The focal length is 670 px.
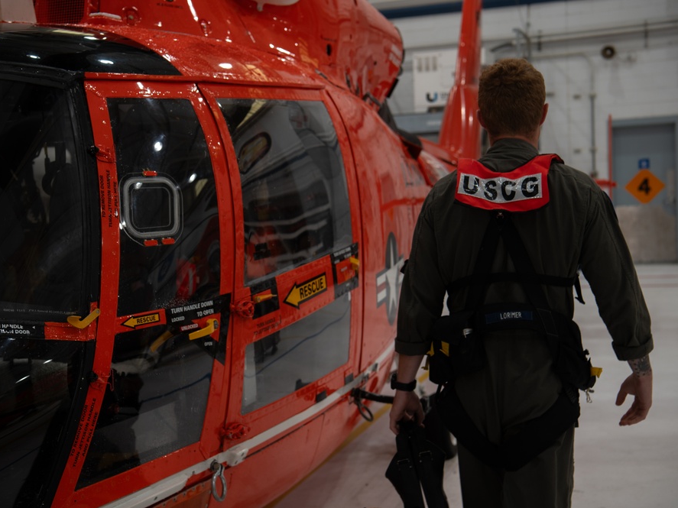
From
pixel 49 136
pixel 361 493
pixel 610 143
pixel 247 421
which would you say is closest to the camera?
pixel 49 136

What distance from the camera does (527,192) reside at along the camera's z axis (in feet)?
6.09

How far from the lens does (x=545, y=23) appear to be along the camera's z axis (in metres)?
13.8

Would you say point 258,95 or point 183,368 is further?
point 258,95

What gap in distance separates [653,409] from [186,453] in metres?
3.99

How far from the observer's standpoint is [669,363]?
20.1ft

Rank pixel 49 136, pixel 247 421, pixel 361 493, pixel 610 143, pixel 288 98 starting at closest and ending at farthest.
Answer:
1. pixel 49 136
2. pixel 247 421
3. pixel 288 98
4. pixel 361 493
5. pixel 610 143

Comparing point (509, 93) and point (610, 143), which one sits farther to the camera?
point (610, 143)

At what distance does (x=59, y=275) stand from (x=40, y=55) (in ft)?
2.18

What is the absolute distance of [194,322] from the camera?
2.03 m

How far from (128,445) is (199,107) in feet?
3.54

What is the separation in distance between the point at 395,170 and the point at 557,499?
7.31 ft

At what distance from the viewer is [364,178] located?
3.13 m

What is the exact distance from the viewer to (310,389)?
2640mm

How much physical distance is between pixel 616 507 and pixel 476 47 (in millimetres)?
4967

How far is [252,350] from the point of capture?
226cm

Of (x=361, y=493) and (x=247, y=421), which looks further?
(x=361, y=493)

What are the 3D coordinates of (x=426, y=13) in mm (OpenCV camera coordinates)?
(1883, -5206, 14506)

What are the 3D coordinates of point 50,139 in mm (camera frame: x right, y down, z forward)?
(-811, -323, 1880)

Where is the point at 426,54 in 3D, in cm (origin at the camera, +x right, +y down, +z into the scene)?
(168, -386, 1297)

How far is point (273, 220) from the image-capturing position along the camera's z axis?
7.81 ft

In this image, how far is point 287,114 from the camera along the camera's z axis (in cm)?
265

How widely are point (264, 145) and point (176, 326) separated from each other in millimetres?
782
